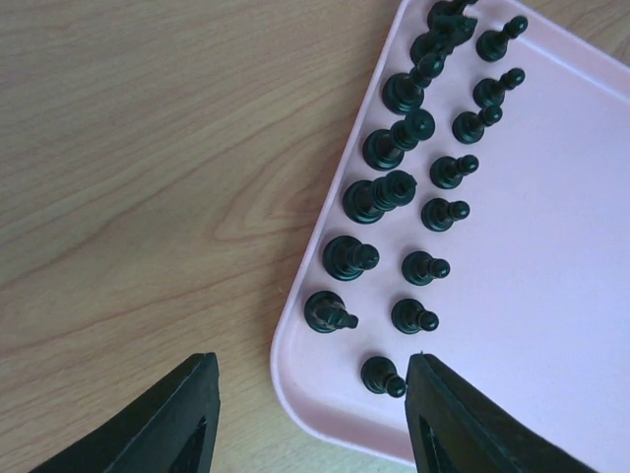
Say the depth of the point at (x=249, y=294). (in centimetres) -> It's roughly 16.2cm from the lens.
Is the end pawn seen at (x=382, y=375) in excess of 40cm from the lens? Return a boolean. -> False
Work out whether the point at (x=73, y=349) or the point at (x=612, y=115) is the more distant one. -> The point at (x=612, y=115) is deeper.
If I'm looking through this camera, how far away is the point at (x=282, y=364)? (in centimetres) -> 15.5cm or so.
Need depth of the point at (x=90, y=224) from the camera. (in centimetres) -> 15.0cm, roughly.
